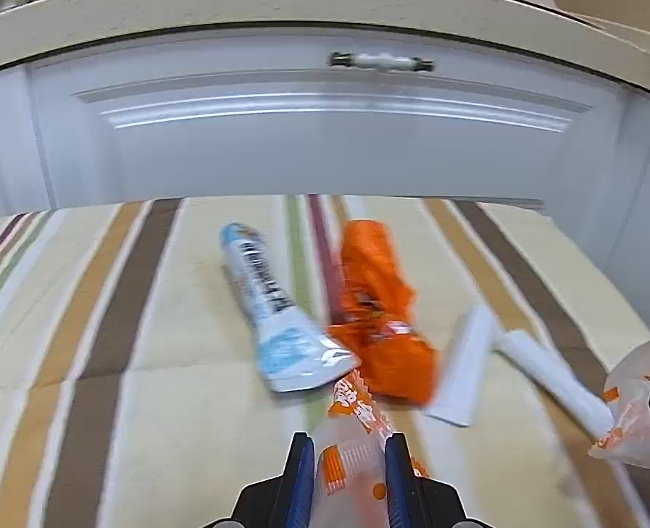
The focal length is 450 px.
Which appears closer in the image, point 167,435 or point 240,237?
point 167,435

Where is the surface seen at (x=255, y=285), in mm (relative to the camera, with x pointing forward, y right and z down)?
(244, -38, 11)

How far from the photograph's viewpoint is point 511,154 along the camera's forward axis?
570 mm

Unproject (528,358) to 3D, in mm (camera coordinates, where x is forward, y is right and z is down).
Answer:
(230, 115, 51)

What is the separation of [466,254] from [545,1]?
544mm

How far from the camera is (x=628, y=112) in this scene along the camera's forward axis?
556mm

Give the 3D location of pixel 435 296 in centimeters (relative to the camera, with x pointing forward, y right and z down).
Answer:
(29.0, 7.3, 2.1)

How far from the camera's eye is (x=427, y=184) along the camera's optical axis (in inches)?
22.45

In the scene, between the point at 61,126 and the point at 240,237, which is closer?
the point at 240,237

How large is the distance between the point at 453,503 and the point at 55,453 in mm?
189

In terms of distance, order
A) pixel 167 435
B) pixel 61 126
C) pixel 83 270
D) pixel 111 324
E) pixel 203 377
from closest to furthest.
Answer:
pixel 167 435, pixel 203 377, pixel 111 324, pixel 83 270, pixel 61 126

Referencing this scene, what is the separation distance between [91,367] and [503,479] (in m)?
0.223

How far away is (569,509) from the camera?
158 millimetres

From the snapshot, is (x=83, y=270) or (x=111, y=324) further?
(x=83, y=270)

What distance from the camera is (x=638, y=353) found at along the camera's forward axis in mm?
147

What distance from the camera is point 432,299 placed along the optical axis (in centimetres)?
28.6

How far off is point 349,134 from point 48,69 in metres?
0.355

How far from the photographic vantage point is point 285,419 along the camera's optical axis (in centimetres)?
20.2

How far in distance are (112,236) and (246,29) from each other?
24.7 cm

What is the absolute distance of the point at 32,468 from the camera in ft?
0.541

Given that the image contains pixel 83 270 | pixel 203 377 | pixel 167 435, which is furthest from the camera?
pixel 83 270

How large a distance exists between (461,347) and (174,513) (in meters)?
0.173

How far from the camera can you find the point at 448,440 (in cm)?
19.3
